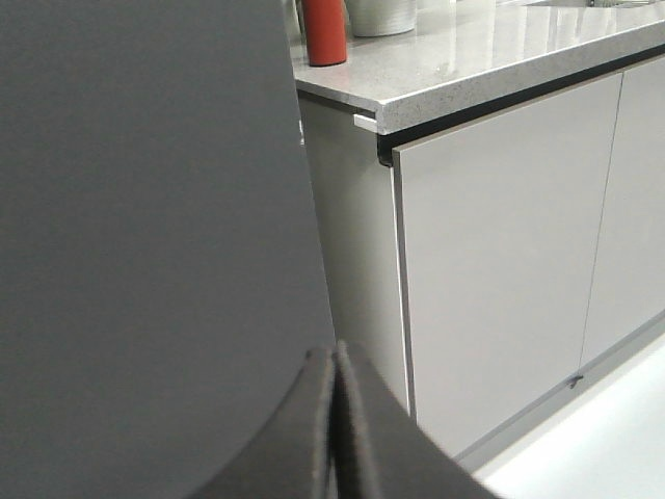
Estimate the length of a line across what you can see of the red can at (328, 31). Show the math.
Real size ≈ 6.5 cm
Opposite edges: (305, 33), (344, 30)
Size in the image = √((344 − 305)² + (33 − 30)²) = 39 px
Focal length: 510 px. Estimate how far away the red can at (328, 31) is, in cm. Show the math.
Depth = focal length × real size ÷ size in the image = 510 × 6.5 ÷ 39 = 85.0 cm
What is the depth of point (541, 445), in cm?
106.1
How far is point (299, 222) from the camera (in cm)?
56.7
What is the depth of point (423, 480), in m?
0.065
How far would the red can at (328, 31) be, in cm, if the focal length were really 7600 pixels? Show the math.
Depth = focal length × real size ÷ size in the image = 7600 × 6.5 ÷ 39 = 1266.7 cm
